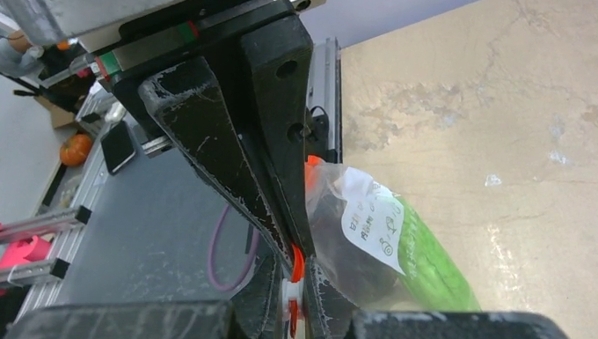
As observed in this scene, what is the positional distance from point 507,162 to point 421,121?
0.416ft

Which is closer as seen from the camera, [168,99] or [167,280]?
[168,99]

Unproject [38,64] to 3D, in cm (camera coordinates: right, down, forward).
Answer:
(-101.5, -40.7, 147.2)

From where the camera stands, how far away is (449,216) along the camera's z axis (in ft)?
1.405

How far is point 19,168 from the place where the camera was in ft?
7.878

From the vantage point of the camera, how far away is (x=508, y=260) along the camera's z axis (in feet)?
1.231

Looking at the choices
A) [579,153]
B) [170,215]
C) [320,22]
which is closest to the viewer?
[579,153]

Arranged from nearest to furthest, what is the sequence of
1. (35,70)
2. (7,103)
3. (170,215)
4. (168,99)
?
(168,99), (170,215), (35,70), (7,103)

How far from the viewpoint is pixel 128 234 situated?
0.654 m

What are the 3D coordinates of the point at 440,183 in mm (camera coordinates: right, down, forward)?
(169, 17, 456)

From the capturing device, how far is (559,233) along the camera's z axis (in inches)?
14.48

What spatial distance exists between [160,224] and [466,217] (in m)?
0.467

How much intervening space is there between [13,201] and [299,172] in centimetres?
280.4

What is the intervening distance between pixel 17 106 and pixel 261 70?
299.9 centimetres

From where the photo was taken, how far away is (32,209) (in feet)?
7.975

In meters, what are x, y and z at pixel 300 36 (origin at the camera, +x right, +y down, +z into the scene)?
(0.000, -0.040, 0.115)

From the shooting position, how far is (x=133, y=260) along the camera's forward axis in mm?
612

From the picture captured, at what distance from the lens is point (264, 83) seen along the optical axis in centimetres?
11.8

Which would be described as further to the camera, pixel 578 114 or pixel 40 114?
pixel 40 114

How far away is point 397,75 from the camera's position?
1.953ft

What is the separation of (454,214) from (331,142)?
0.681 feet

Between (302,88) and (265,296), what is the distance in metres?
0.070

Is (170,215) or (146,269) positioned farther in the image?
(170,215)
